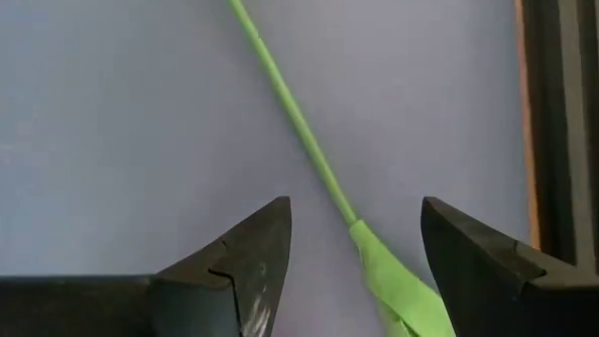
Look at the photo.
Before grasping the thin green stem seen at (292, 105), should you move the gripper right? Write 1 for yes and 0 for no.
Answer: 0
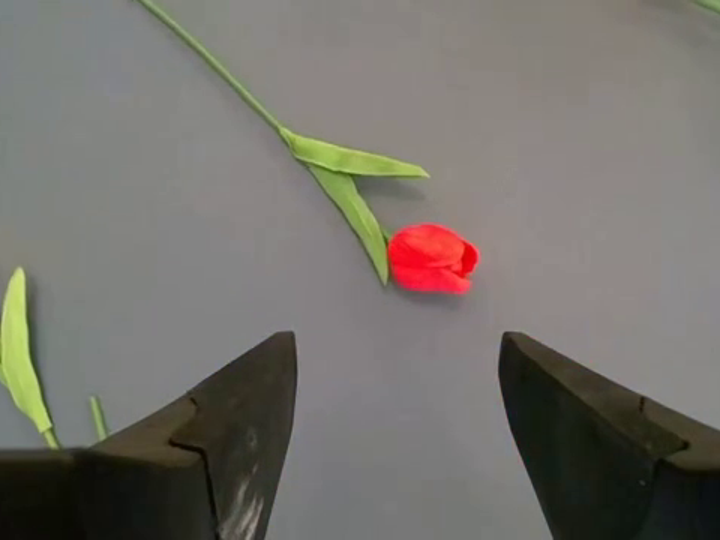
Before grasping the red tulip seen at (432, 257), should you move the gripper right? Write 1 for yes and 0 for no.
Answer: 1
